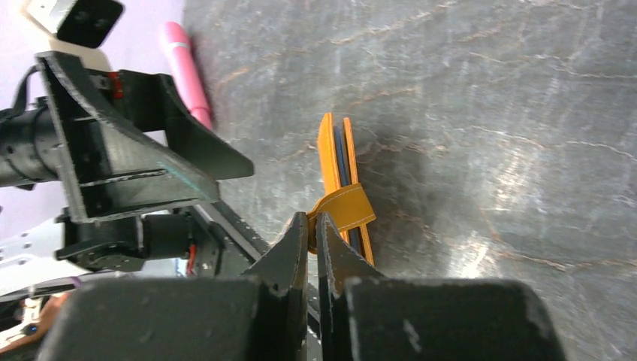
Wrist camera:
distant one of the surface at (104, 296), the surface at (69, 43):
The surface at (69, 43).
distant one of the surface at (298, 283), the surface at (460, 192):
The surface at (460, 192).
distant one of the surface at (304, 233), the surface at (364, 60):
The surface at (364, 60).
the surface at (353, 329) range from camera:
0.03 m.
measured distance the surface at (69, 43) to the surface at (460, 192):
0.27 m.
